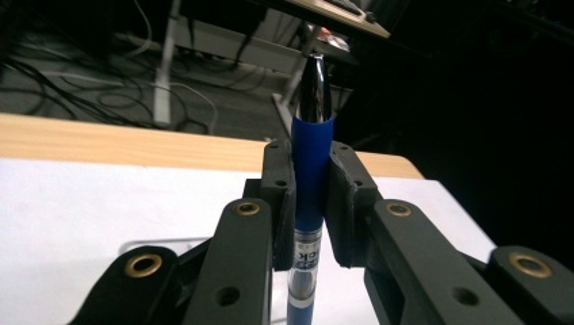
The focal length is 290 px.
Q1. Report the depth value at the pen seen at (312, 163). No need to be exact. Tell me briefly.
A1. The camera is 96mm from the pen seen at (312, 163).

Q2. how far away is the spot at (359, 123) from the camera in this shot
No need to be exact. Tell me briefly.
A2. It's 1417mm away.

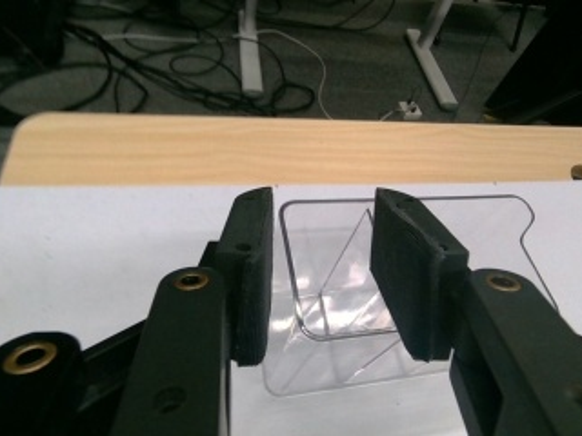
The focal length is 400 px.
Q3. Report the depth value at the spot at (453, 215). No need to be exact. Tell me briefly.
A3. The camera is 318mm from the spot at (453, 215).

Q4. how far away is the spot at (317, 28) from the camera in this shot
No need to be exact. Tell me briefly.
A4. It's 1605mm away.

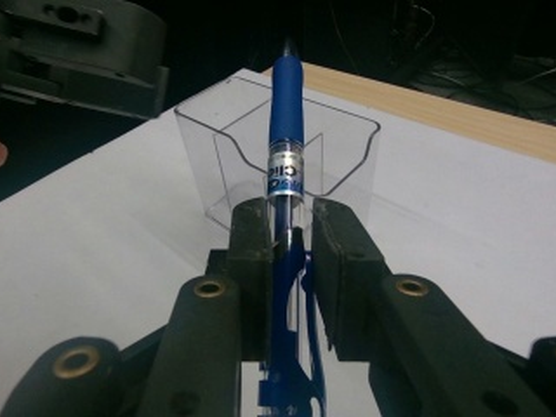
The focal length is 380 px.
Q5. Report the depth value at the organizer seen at (339, 148). No need to be exact. Tell me briefly.
A5. The camera is 248mm from the organizer seen at (339, 148).

Q6. how far away is the spot at (304, 301) from the camera in this shot
No need to be exact. Tell me briefly.
A6. It's 86mm away.

